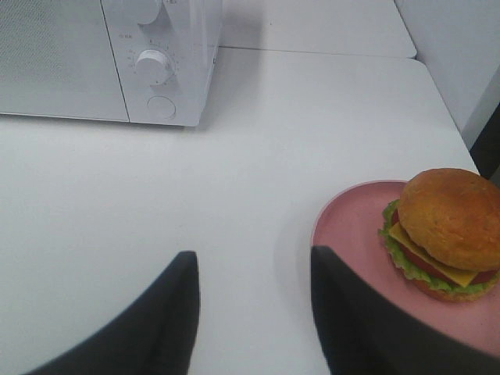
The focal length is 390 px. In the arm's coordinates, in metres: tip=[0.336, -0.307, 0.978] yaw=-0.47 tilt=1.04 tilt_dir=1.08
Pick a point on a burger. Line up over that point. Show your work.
Burger: pixel (453, 223)
Spot straight below the gripper: below the picture
Offset right in the picture ~ 0.179 m
Offset up in the picture ~ 0.120 m
Picture right, in the arm's axes = (cos(yaw), sin(yaw)) = (cos(-0.47), sin(-0.47)) = (0.892, -0.453)
Picture up, in the arm's axes = (-sin(yaw), cos(yaw)) = (0.453, 0.892)
Move = offset right * picture right + offset up * picture up = 0.179 * (0.892, -0.453) + 0.120 * (0.453, 0.892) = (0.214, 0.026) m
New position = tip + move = (0.336, -0.307) + (0.214, 0.026) = (0.550, -0.281) m
Length of the move = sqrt(0.214**2 + 0.026**2) = 0.216 m
Already lined up (within 0.02 m)? 0.216 >= 0.02, so no
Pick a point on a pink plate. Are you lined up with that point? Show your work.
Pink plate: pixel (351, 226)
Spot straight below the gripper: below the picture
Offset right in the picture ~ 0.128 m
Offset up in the picture ~ 0.172 m
Picture right, in the arm's axes = (cos(yaw), sin(yaw)) = (cos(-0.47), sin(-0.47)) = (0.892, -0.453)
Picture up, in the arm's axes = (-sin(yaw), cos(yaw)) = (0.453, 0.892)
Move = offset right * picture right + offset up * picture up = 0.128 * (0.892, -0.453) + 0.172 * (0.453, 0.892) = (0.192, 0.095) m
New position = tip + move = (0.336, -0.307) + (0.192, 0.095) = (0.528, -0.212) m
Length of the move = sqrt(0.192**2 + 0.095**2) = 0.214 m
Lined up (within 0.02 m)? 0.214 >= 0.02, so no
